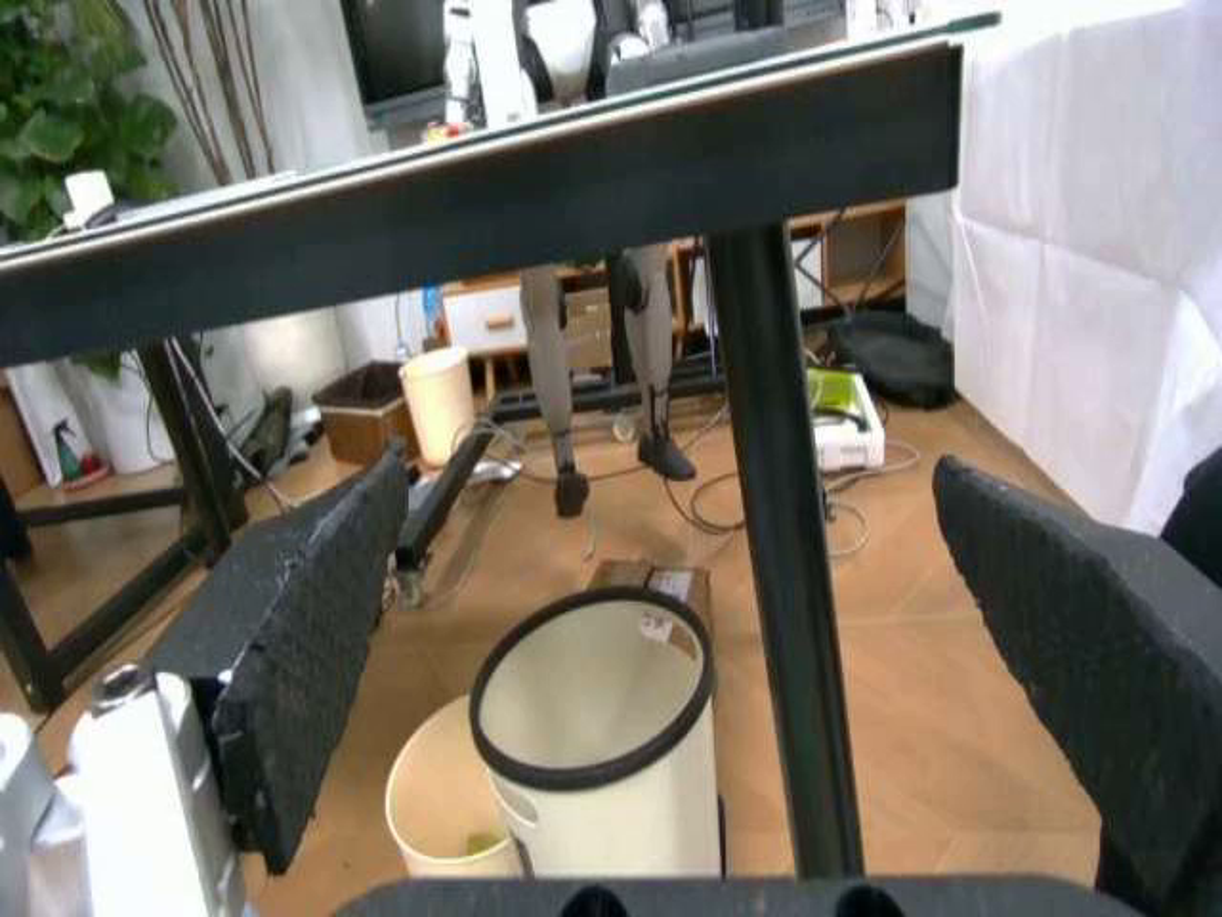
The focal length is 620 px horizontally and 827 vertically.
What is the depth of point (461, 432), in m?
2.172
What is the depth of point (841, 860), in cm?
42.5
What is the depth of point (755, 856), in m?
0.898
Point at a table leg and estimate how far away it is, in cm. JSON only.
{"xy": [749, 258], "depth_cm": 32.5}
